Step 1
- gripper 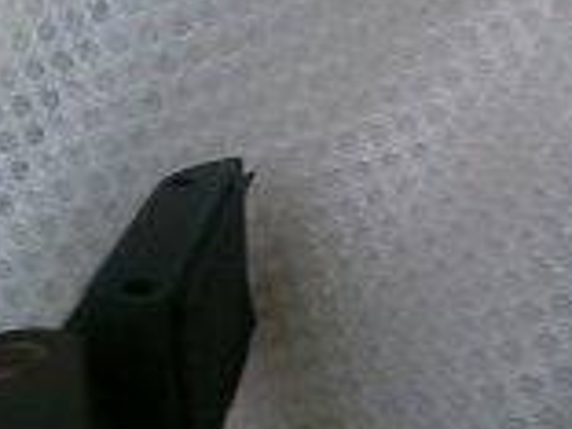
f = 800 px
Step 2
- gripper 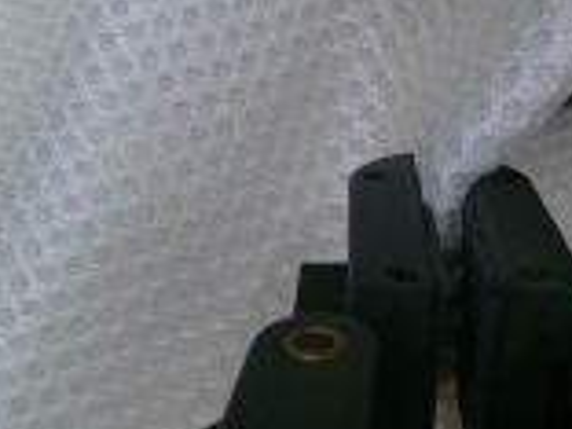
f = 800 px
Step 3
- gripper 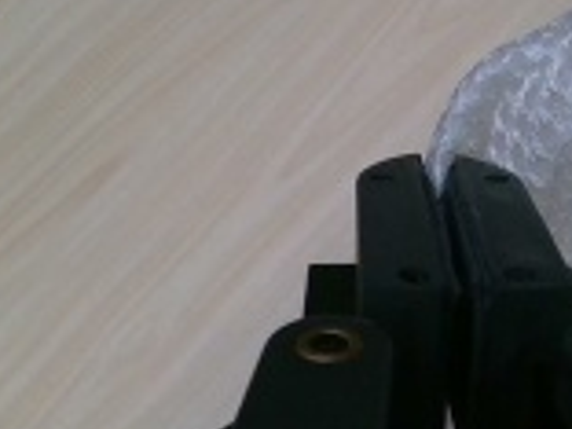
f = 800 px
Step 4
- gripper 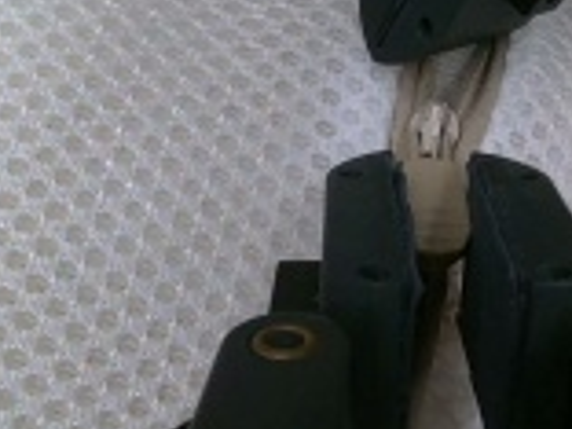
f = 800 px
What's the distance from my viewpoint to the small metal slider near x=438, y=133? 11.0 centimeters
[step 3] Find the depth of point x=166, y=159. 30.1 centimeters
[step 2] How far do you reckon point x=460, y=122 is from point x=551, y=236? 2.3 centimeters
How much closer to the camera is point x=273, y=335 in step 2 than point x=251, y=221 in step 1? 3.5 centimeters
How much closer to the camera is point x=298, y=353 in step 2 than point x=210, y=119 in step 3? 22.7 centimeters
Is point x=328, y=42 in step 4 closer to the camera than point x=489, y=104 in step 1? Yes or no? no
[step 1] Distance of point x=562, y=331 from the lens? 9.3 centimeters
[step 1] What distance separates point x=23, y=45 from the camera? 12.6 centimeters
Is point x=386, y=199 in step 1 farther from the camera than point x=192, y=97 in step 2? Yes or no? no
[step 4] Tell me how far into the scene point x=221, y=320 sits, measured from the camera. 11.7 centimeters
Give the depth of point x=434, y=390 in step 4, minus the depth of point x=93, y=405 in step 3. -17.0 centimeters
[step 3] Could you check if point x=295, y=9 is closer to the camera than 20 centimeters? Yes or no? no
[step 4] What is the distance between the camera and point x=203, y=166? 12.4 centimeters
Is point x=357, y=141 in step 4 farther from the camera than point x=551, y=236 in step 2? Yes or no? yes
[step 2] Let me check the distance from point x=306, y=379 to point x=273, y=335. 0.8 centimeters
